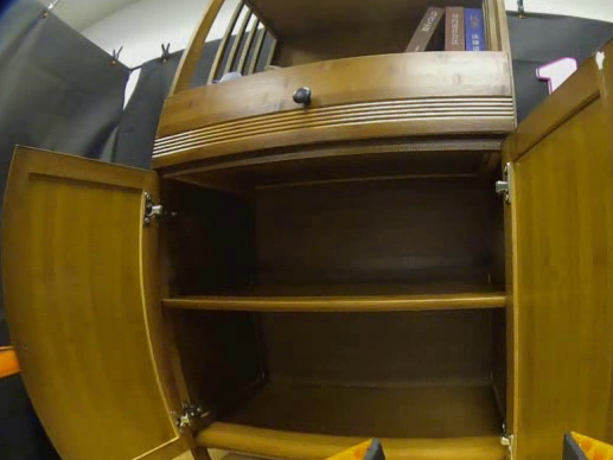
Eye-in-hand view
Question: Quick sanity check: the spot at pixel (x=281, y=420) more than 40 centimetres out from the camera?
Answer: Yes

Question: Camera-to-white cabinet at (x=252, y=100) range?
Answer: Can't see any white cabinet

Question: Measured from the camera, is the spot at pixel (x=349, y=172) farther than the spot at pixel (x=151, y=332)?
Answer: Yes

